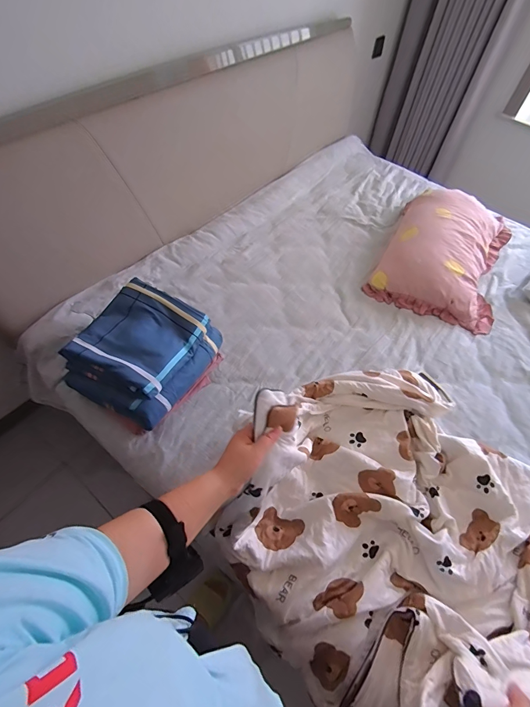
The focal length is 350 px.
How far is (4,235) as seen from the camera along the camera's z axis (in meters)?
1.052

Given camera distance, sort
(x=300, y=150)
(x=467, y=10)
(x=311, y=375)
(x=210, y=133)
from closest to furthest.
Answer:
(x=311, y=375) → (x=210, y=133) → (x=300, y=150) → (x=467, y=10)

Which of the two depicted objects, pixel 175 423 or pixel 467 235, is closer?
pixel 175 423

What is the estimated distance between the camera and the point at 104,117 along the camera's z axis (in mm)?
1027

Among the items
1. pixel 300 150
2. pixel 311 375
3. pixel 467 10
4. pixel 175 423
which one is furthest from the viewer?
pixel 467 10

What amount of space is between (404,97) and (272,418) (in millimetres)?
2576

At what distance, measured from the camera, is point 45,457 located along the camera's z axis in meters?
1.603

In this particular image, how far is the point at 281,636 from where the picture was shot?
0.770 m

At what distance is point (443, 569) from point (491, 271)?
1.184 m

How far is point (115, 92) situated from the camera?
1.020m

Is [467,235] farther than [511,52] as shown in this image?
No

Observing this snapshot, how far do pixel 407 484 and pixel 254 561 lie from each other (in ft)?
1.325

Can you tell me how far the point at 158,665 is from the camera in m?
0.292

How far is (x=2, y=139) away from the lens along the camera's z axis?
0.869 m

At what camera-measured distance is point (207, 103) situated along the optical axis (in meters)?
1.223

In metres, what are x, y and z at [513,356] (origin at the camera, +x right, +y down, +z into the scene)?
(0.851, 0.011, 1.213)

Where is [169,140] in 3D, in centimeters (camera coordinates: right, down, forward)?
(-32.6, -73.1, 121.5)

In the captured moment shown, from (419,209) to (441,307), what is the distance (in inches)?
18.21

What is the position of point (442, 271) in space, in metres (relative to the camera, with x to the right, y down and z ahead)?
(0.638, -0.293, 1.271)

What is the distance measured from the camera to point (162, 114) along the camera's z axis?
114.9 cm

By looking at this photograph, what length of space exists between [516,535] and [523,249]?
1.256 metres

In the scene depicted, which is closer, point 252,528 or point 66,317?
point 252,528

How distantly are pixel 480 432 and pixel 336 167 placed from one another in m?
1.410
